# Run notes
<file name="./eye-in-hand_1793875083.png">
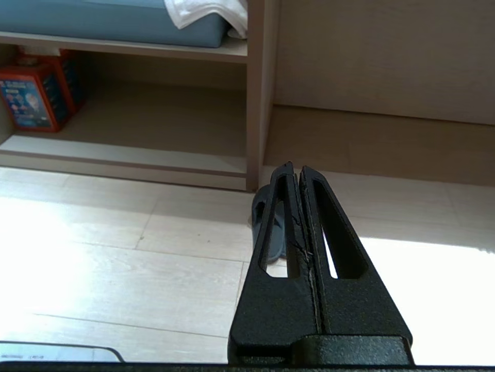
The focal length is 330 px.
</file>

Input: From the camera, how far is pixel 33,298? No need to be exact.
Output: 80 centimetres
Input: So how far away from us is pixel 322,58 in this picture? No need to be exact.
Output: 124 centimetres
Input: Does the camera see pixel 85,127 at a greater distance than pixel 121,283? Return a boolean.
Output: true
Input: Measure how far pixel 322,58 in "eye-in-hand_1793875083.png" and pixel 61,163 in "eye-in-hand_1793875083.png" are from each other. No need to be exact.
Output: 97 centimetres
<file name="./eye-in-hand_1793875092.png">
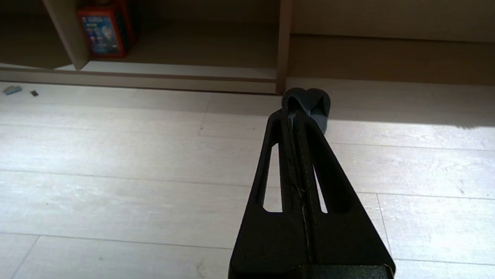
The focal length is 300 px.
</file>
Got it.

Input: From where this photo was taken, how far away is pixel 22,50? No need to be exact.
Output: 134 centimetres
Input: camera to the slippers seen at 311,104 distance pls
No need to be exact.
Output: 110 centimetres
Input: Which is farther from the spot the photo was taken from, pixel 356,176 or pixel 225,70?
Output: pixel 225,70
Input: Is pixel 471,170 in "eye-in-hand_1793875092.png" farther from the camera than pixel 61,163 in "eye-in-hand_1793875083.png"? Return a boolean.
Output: false
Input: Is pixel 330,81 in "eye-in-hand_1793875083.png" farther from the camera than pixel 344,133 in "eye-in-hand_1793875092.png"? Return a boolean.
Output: true
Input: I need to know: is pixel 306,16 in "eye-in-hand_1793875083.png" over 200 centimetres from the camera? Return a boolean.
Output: false
